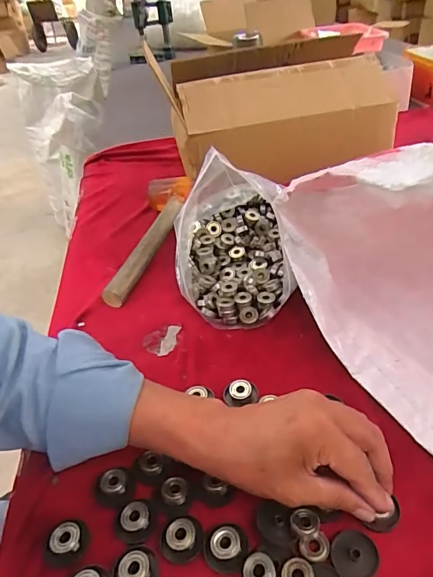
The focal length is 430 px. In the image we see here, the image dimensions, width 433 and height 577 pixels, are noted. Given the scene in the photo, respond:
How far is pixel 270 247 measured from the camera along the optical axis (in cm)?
57.7

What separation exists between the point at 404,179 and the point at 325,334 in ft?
0.573

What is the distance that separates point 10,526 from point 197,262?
1.106ft

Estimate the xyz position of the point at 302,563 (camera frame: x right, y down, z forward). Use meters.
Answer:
(0.059, 0.188, 0.288)

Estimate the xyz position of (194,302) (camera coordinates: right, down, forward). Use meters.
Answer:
(-0.026, 0.016, 0.516)

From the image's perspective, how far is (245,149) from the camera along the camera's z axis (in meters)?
0.768

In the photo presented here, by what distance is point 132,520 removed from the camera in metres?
0.326

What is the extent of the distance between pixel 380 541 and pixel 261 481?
0.100 metres

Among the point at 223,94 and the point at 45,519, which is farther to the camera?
the point at 223,94

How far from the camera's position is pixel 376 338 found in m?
0.447

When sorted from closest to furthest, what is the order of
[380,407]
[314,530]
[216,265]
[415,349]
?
[314,530] < [380,407] < [415,349] < [216,265]

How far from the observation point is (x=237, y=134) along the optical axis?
0.723m

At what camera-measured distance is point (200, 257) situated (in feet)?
1.839

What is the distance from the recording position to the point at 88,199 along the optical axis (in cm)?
80.9

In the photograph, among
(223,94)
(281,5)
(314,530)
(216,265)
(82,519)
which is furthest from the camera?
(281,5)

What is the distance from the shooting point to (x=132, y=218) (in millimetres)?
726

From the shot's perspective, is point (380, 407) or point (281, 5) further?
point (281, 5)

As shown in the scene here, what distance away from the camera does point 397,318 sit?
47.5 centimetres

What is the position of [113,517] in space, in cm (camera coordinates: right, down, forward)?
(-8.0, 17.9, 33.7)

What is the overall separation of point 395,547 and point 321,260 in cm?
29.1

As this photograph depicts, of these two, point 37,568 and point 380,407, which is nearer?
point 37,568

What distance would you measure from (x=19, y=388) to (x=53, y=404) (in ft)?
0.089

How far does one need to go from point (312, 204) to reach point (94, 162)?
610 millimetres
